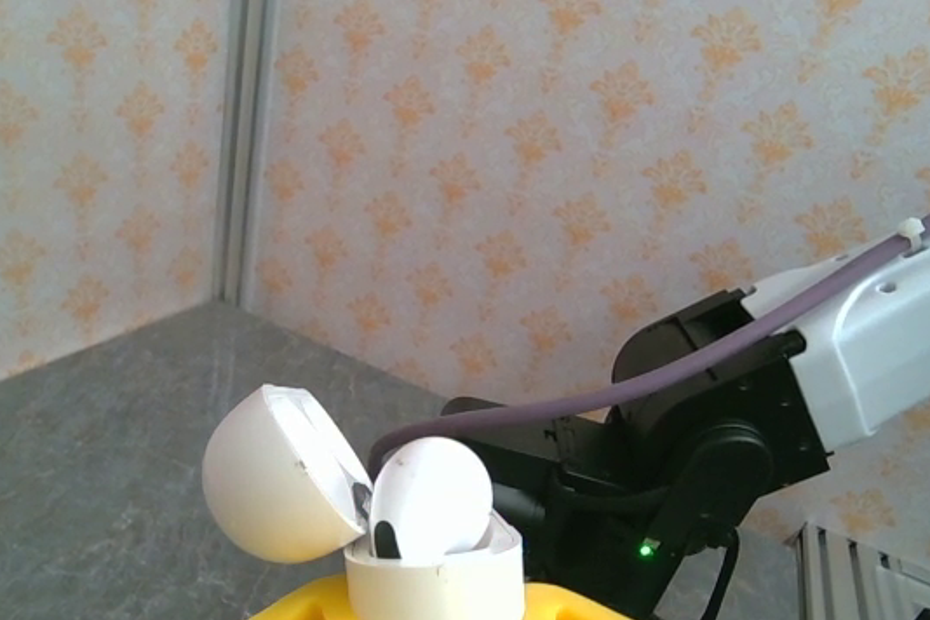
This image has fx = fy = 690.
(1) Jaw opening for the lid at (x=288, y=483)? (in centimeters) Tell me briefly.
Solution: 1.8 centimeters, roughly.
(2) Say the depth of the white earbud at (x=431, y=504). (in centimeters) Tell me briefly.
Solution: Estimated at 7.9 centimeters.
